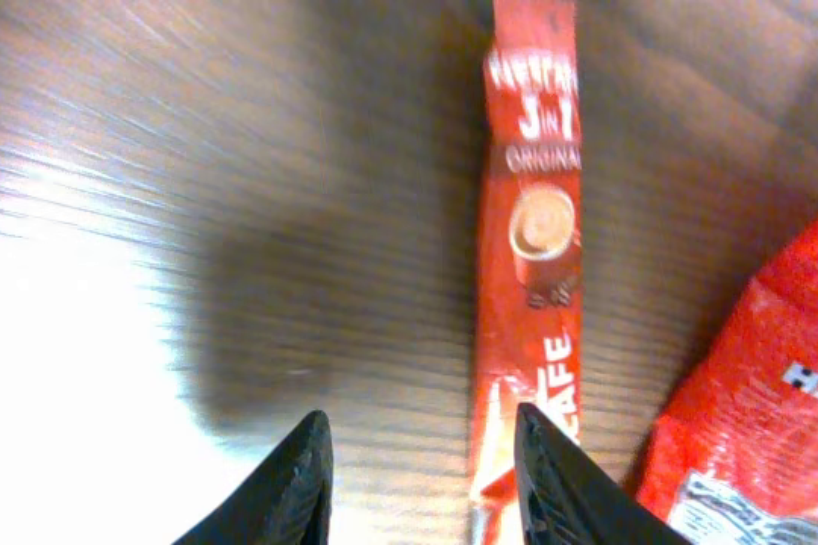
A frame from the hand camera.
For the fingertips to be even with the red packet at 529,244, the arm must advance 2.5 cm.
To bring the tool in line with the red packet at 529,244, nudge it right.
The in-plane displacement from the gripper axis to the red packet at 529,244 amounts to 2.5 cm to the right and 3.3 cm up.
